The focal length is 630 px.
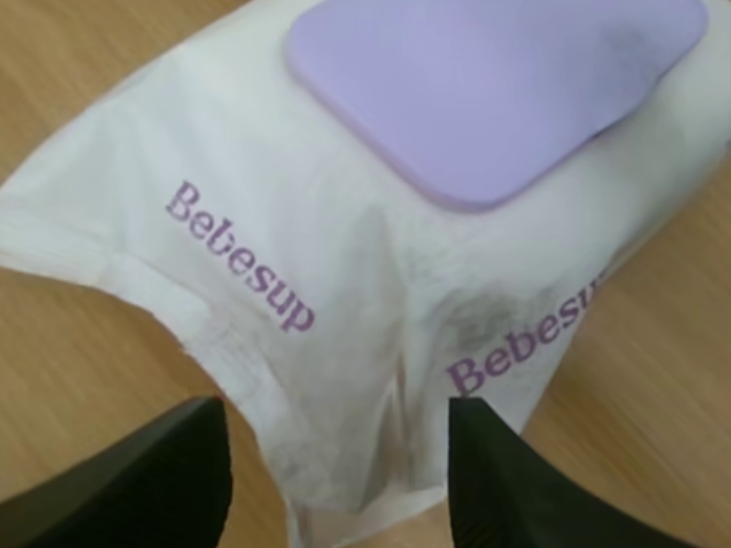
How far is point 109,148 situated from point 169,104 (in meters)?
0.017

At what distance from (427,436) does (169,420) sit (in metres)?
0.063

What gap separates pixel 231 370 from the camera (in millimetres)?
146

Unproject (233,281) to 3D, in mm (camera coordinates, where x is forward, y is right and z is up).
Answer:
(138, -29, -2)

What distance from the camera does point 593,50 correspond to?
15.1cm

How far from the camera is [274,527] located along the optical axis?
6.52 inches

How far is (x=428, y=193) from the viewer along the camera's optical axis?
0.129 meters

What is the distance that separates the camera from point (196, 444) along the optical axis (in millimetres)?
95

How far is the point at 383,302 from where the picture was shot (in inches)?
5.02

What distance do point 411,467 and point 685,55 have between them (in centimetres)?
12.8

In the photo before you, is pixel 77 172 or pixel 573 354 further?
pixel 573 354

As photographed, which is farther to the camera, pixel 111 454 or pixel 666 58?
pixel 666 58

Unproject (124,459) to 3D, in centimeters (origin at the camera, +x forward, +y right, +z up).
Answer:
(8.0, -3.0, -2.3)

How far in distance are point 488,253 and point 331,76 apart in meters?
0.053

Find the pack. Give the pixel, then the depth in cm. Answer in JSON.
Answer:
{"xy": [361, 274], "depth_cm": 12.9}

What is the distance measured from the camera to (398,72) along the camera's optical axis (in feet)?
0.458

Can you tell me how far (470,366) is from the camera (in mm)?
136

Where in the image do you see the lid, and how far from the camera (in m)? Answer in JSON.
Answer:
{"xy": [496, 45], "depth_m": 0.146}

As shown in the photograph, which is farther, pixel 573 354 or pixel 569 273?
pixel 573 354
